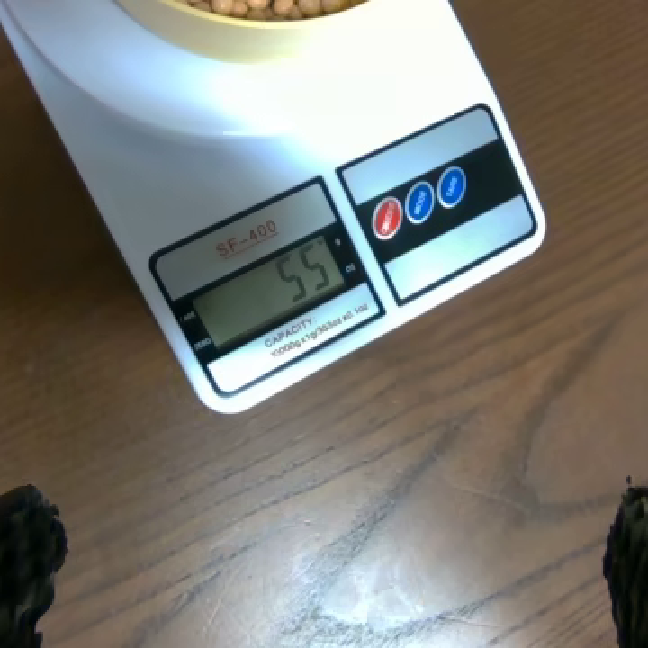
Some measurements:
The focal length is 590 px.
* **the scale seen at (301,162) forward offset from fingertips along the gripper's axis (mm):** 140
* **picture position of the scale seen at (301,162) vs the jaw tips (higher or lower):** higher
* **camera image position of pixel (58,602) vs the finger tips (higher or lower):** lower
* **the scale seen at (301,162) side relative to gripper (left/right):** left
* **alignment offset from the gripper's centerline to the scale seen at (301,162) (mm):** left 14; up 33
